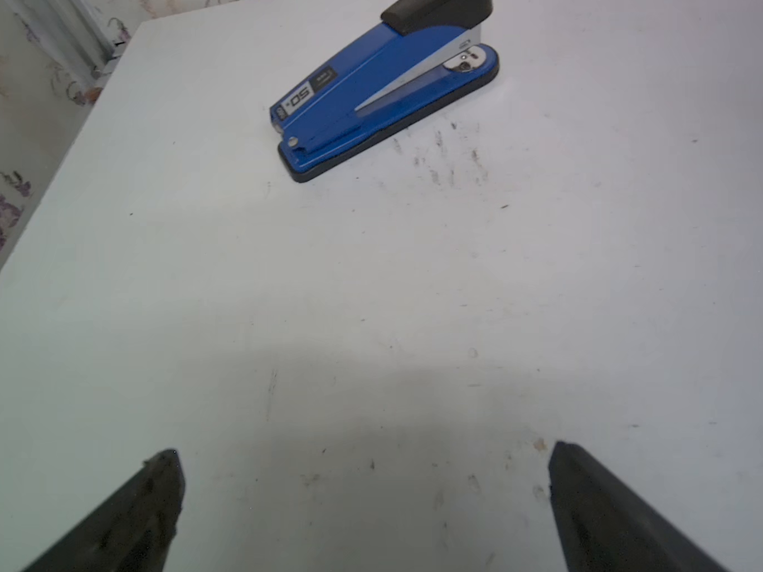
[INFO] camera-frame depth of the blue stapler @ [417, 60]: 20.6 centimeters
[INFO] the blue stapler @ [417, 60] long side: 13.5 centimeters
